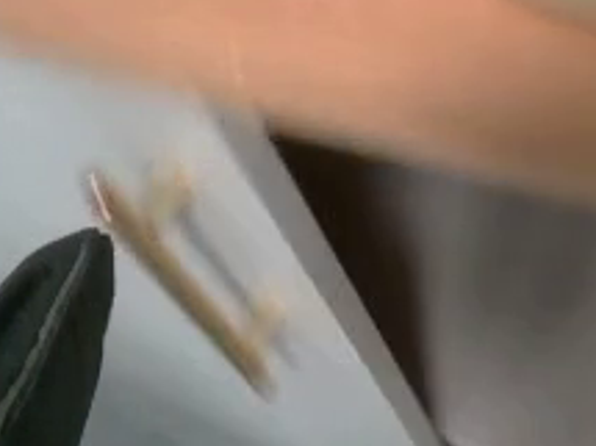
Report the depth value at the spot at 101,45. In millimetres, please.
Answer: 216 mm
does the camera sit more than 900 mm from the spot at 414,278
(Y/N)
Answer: N
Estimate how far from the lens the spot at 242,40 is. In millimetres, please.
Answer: 199 mm
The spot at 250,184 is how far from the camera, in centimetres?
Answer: 31.7 cm
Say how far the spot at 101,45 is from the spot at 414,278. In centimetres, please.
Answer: 40.4 cm
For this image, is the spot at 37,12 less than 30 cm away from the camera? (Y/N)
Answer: Y
